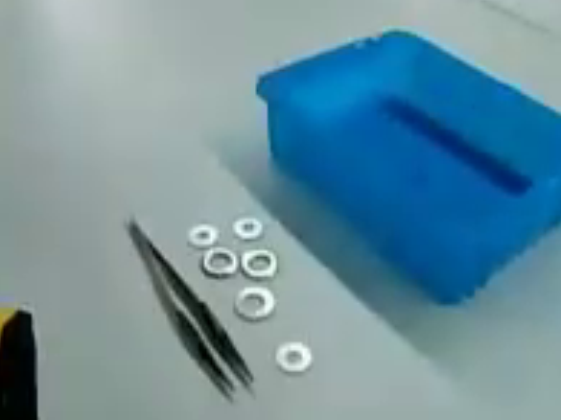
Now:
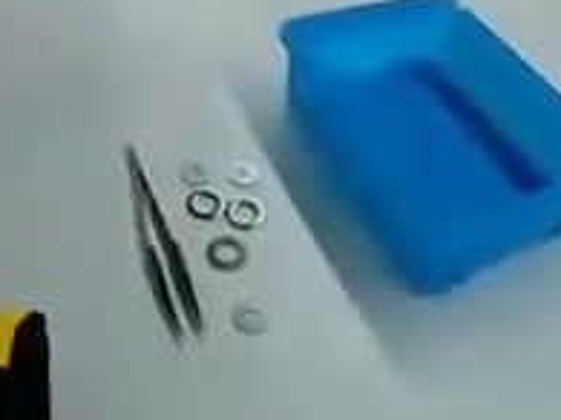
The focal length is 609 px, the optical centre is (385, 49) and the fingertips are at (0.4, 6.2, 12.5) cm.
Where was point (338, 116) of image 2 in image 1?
[324, 158]
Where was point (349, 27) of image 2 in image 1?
[318, 73]
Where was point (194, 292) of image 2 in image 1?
[233, 346]
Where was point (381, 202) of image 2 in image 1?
[386, 228]
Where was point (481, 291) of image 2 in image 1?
[499, 291]
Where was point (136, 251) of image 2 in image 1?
[165, 318]
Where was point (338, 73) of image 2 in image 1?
[315, 118]
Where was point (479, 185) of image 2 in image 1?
[471, 196]
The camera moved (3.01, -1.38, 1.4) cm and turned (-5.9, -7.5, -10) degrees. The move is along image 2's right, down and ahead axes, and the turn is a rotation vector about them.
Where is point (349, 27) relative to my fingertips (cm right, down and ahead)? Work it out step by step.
In image 1: (318, 73)
Lens distortion: small
Without the rotation = (318, 73) rotated by (5.9, 7.5, 10) degrees = (400, 5)
Shift in x = 400 - 349 = 51 px
Pixels from centre = 400 - 385 = 15 px
Depth = (focal length * move right - pixels from centre * move ahead) / shift = (609 * 3.01 - 15 * 1.4) / 51 = (1833.09 - 21) / 51 = 1812.09 / 51 = 35.5 cm
Right of the camera = (x - centre x) * depth / focal length = (349 - 385) * 35.5 / 609 = -2.1 cm
Down from the camera = (y - centre y) * depth / focal length = (27 - 49) * 35.5 / 609 = -1.3 cm
From the fingertips = (right, down, depth) - fingertips = (-2.1, -1.3, 35.5) - (0.4, 6.2, 12.5) = (-2.5, -7.5, 23.0) cm
Between the fingers? no
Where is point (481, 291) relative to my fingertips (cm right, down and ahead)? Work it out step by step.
In image 1: (499, 291)
Lens distortion: significant, but it mostly cancels in the depth
Without the rotation = (499, 291) rotated by (5.9, 7.5, 10) degrees = (539, 250)
Shift in x = 539 - 481 = 58 px
Pixels from centre = 539 - 385 = 154 px
Depth = (focal length * move right - pixels from centre * move ahead) / shift = (609 * 3.01 - 154 * 1.4) / 58 = (1833.09 - 215.6) / 58 = 1617.49 / 58 = 27.9 cm
Right of the camera: about 4.7 cm
Down from the camera: about 11.8 cm
From the fingertips = (right, down, depth) - fingertips = (4.7, 11.8, 27.9) - (0.4, 6.2, 12.5) = (4.3, 5.6, 15.4) cm
Between the fingers? no
